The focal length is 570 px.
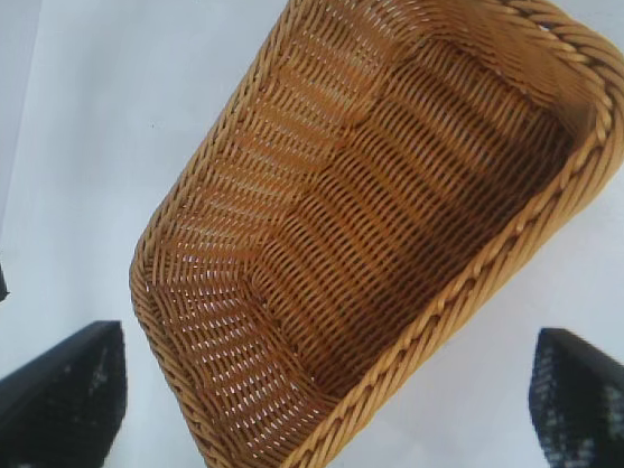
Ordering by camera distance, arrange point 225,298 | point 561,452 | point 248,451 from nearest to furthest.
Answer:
point 561,452 → point 248,451 → point 225,298

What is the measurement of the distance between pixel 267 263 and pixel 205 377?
92mm

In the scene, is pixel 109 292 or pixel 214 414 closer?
pixel 214 414

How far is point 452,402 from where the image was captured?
31.9cm

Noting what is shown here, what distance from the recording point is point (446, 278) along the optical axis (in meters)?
0.323

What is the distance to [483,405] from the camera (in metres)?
0.309

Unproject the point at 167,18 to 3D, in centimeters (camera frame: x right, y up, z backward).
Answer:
(-13.1, 19.6, -52.3)

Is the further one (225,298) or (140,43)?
(140,43)

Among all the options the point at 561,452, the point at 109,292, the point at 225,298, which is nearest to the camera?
the point at 561,452

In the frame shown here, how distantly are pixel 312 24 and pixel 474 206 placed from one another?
0.137 m

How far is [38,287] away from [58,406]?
0.558 metres

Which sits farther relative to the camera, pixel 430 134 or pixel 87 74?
pixel 87 74

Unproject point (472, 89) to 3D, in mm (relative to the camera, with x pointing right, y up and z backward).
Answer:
(93, 84, -328)

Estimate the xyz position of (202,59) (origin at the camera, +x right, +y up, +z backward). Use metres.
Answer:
(-0.093, 0.148, -0.487)

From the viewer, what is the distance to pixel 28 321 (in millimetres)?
604

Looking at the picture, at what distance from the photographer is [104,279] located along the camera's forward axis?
53.4 cm

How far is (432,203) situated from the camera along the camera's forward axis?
33.5 centimetres

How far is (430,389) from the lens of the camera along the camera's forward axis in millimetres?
328

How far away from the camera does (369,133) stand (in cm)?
36.7

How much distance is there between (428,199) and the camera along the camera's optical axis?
0.337 meters

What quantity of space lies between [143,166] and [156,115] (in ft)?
0.152

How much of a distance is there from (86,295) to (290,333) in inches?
10.02

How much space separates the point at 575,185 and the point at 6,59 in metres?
0.642
